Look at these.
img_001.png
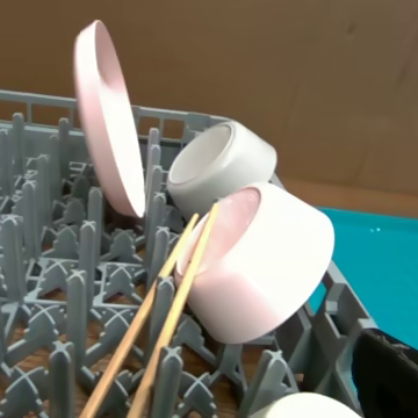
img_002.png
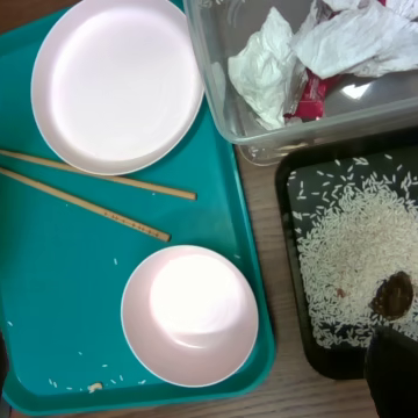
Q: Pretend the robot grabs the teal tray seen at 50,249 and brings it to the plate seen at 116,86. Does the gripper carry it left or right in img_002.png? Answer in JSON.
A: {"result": "right"}
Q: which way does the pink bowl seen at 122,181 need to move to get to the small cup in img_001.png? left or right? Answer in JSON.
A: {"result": "right"}
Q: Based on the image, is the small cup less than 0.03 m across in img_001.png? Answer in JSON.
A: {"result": false}
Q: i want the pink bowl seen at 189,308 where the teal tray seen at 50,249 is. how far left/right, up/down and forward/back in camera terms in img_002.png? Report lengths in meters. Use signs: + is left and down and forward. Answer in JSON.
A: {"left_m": 0.149, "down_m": -0.050, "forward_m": 0.050}
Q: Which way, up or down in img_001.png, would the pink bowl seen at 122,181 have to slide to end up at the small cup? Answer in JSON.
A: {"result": "down"}
